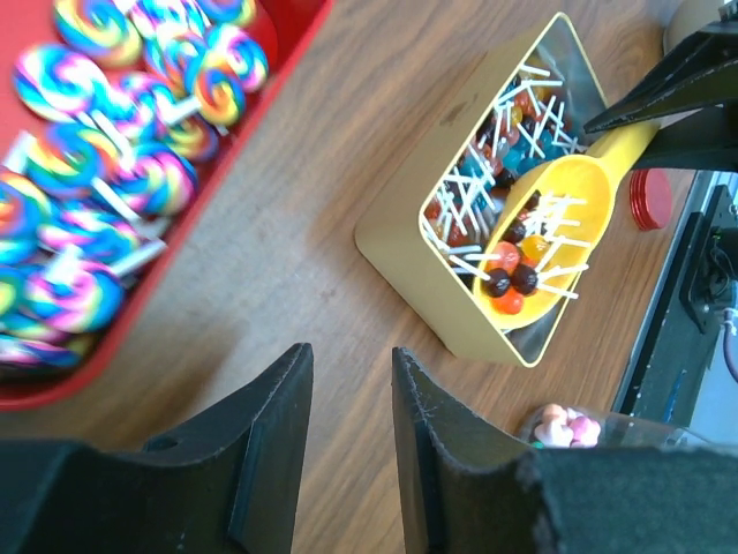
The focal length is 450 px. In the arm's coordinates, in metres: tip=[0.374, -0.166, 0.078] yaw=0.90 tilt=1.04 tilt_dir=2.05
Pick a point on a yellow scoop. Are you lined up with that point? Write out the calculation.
Yellow scoop: at (590, 176)
Spot straight below the gripper: (270, 342)
Offset right in the image ≈ 0.175 m
Offset up in the image ≈ 0.094 m
Image right, in the arm's axes = (cos(yaw), sin(yaw)) = (cos(0.90), sin(0.90)) = (0.622, 0.783)
Image up, in the arm's axes = (-sin(yaw), cos(yaw)) = (-0.783, 0.622)
Move = offset right × image right + offset up × image up = 0.175 × (0.622, 0.783) + 0.094 × (-0.783, 0.622) = (0.035, 0.195) m
New position = tip + move = (0.374, -0.166) + (0.035, 0.195) = (0.409, 0.029) m
Distance to move = √(0.035² + 0.195²) = 0.198 m
Lined up (within 0.02 m)? 0.198 ≥ 0.02, so no
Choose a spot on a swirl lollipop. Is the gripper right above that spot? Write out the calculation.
Swirl lollipop: at (93, 25)
Spot straight below the gripper: (270, 342)
Offset right in the image ≈ -0.074 m
Offset up in the image ≈ 0.116 m
Image right, in the arm's axes = (cos(yaw), sin(yaw)) = (cos(0.90), sin(0.90)) = (0.622, 0.783)
Image up, in the arm's axes = (-sin(yaw), cos(yaw)) = (-0.783, 0.622)
Move = offset right × image right + offset up × image up = -0.074 × (0.622, 0.783) + 0.116 × (-0.783, 0.622) = (-0.137, 0.014) m
New position = tip + move = (0.374, -0.166) + (-0.137, 0.014) = (0.237, -0.152) m
Distance to move = √((-0.137)² + 0.014²) = 0.138 m
Lined up (within 0.02 m)? 0.138 ≥ 0.02, so no
